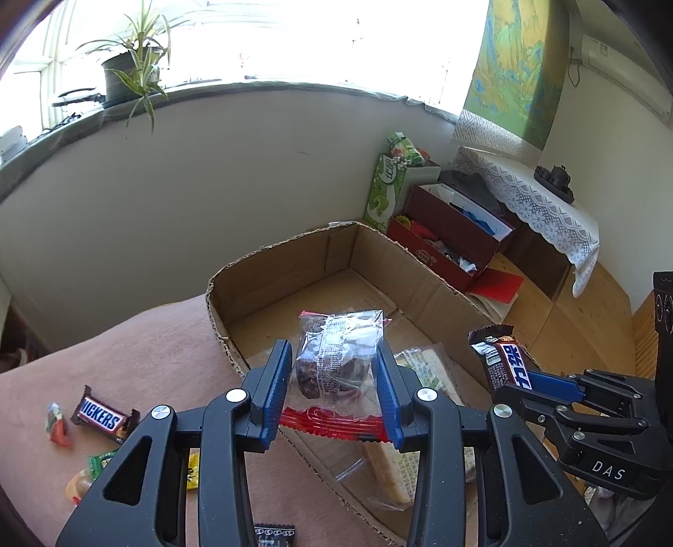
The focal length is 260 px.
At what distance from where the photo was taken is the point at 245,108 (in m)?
0.436

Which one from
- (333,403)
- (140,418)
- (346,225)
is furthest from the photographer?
(346,225)

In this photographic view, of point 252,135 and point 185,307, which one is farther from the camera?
point 252,135

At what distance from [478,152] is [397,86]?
90.7 cm

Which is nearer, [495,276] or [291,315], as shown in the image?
[291,315]

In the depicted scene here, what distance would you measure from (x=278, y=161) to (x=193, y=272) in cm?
36.4

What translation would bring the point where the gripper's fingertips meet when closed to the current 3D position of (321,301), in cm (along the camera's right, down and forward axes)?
(-1.0, -1.3, 12.5)

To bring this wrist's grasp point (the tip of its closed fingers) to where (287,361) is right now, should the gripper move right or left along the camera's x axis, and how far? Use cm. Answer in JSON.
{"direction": "left", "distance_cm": 1.8}

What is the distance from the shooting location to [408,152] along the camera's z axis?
65.4 cm

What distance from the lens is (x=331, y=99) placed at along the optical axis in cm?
52.2

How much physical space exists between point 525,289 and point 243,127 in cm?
99.5

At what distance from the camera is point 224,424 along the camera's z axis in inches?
2.48

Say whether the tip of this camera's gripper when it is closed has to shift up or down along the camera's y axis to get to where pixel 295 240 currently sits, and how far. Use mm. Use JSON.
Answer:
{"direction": "up", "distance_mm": 69}

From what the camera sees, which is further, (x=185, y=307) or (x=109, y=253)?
(x=109, y=253)

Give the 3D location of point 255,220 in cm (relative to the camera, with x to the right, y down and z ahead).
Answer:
(-19.9, -15.7, 64.7)

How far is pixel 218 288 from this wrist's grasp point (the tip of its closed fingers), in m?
0.107

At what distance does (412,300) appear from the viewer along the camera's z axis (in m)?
0.242

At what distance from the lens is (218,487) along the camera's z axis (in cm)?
4.1

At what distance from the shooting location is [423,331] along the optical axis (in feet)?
0.790

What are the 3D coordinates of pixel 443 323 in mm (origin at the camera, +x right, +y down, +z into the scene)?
(103, 40, 220)

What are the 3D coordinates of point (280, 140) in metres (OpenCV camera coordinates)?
(-0.119, -0.326, 0.535)

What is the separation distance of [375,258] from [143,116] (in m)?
0.500

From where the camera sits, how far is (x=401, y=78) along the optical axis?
51.14 inches

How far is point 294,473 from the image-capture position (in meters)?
0.143

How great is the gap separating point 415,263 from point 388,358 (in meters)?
0.146

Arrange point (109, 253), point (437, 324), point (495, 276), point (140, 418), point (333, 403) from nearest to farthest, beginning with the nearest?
point (333, 403) → point (140, 418) → point (437, 324) → point (109, 253) → point (495, 276)

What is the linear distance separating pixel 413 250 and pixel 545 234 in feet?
1.787
